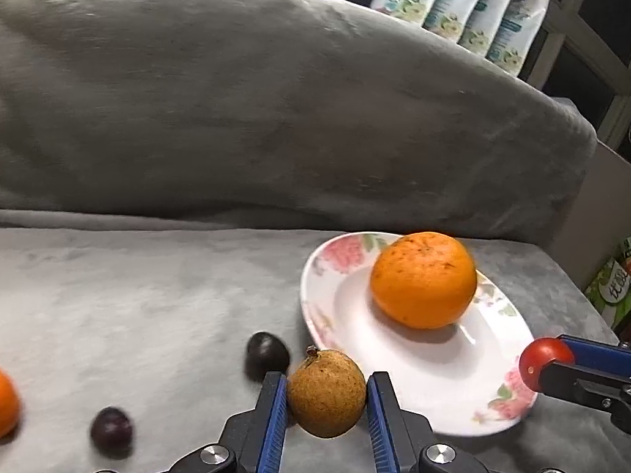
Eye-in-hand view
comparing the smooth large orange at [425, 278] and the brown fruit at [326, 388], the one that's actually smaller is the brown fruit.
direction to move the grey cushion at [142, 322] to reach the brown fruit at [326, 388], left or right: right
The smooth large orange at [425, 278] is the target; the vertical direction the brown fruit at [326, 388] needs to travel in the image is up.
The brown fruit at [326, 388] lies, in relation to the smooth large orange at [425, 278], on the left side of it in the image.
